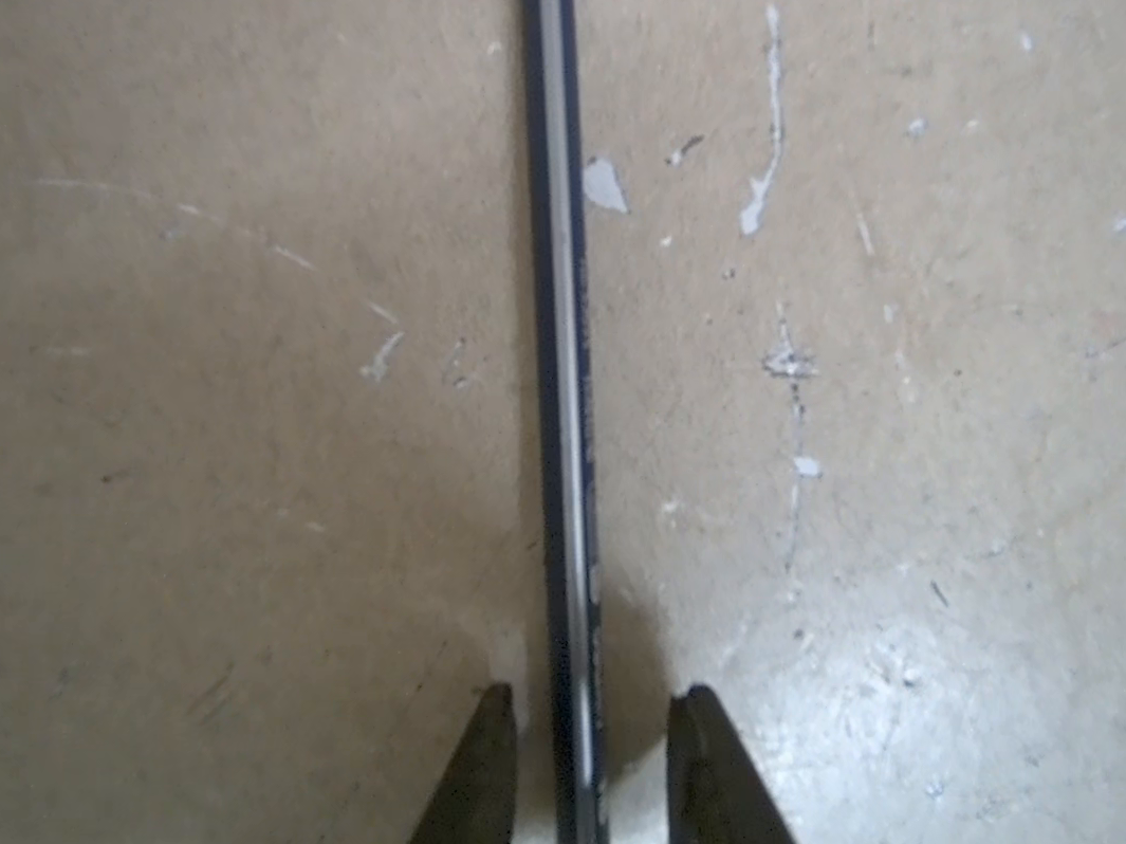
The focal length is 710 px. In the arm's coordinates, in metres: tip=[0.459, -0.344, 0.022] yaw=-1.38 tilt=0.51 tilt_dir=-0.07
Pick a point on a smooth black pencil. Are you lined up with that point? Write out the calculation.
Smooth black pencil: pixel (560, 251)
Going straight down, the gripper lands at: (597, 724)
Error right in the picture ≈ -0.005 m
Error up in the picture ≈ 0.060 m
Picture right, in the arm's axes = (cos(yaw), sin(yaw)) = (cos(-1.38), sin(-1.38)) = (0.190, -0.982)
Picture up, in the arm's axes = (-sin(yaw), cos(yaw)) = (0.982, 0.190)
Move = error right × picture right + error up × picture up = -0.005 × (0.190, -0.982) + 0.060 × (0.982, 0.190) = (0.058, 0.016) m
Target = tip + move = (0.459, -0.344) + (0.058, 0.016) = (0.517, -0.328) m
Length of the move = √(0.058² + 0.016²) = 0.060 m
Lined up (within 0.02 m)? 0.060 ≥ 0.02, so no
